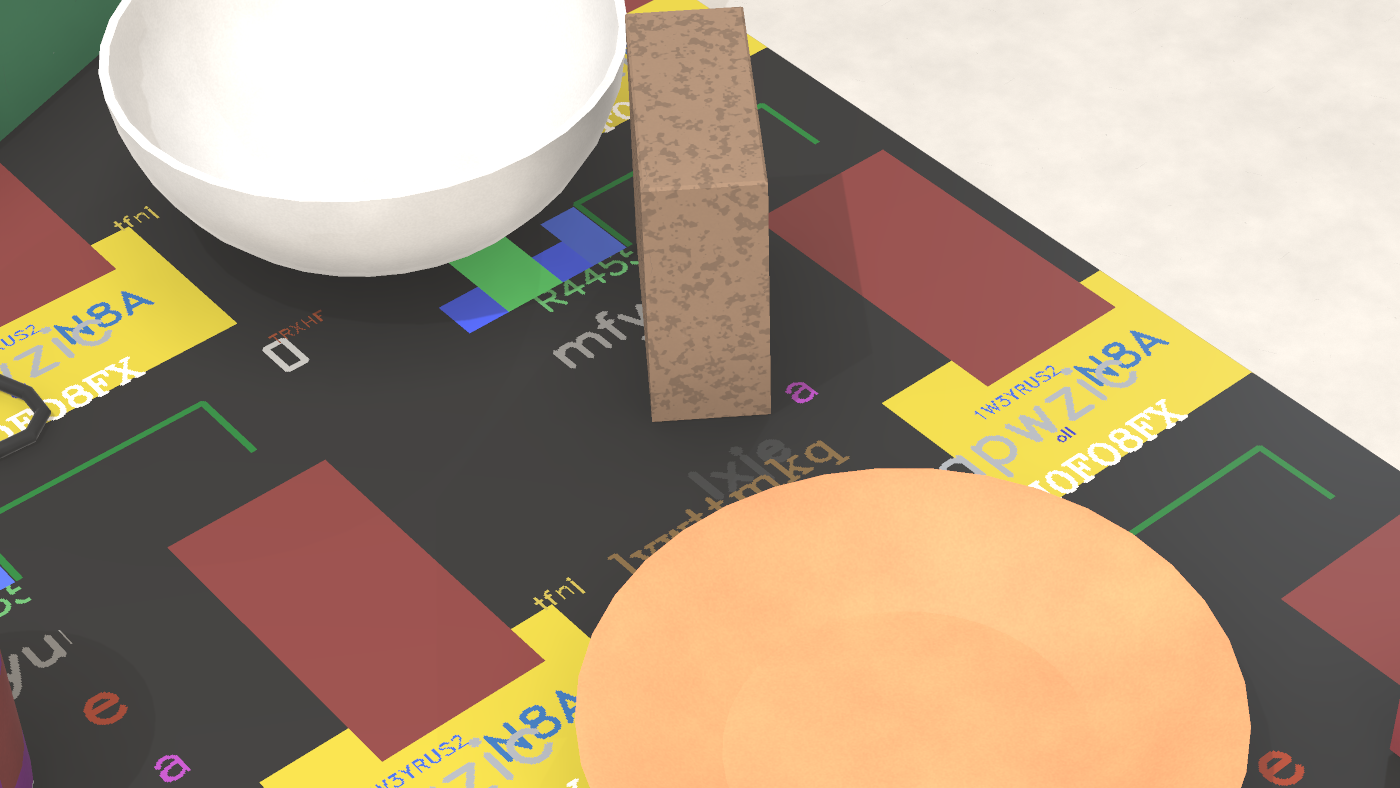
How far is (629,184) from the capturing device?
955 millimetres

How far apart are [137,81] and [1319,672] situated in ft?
1.337

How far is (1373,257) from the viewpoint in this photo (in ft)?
7.696

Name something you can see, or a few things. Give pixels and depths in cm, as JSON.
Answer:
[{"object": "box", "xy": [700, 213], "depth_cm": 81.9}]

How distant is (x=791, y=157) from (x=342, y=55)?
0.506ft

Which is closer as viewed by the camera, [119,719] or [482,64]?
[119,719]

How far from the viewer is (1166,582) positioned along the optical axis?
2.590 ft

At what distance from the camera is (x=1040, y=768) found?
0.766 m

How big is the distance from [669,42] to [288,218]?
0.122m

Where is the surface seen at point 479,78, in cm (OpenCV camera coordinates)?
(-7.3, -10.4, 97.7)

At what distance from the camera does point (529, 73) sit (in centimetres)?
96.8

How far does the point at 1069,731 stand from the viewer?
77.5 centimetres

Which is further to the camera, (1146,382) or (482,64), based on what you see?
(482,64)

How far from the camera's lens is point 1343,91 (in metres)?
2.507

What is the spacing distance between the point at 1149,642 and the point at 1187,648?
0.011 meters

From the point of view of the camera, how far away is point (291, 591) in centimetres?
82.5

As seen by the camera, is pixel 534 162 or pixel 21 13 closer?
pixel 534 162

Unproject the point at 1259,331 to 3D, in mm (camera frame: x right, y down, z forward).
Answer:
(432, -48, 2284)
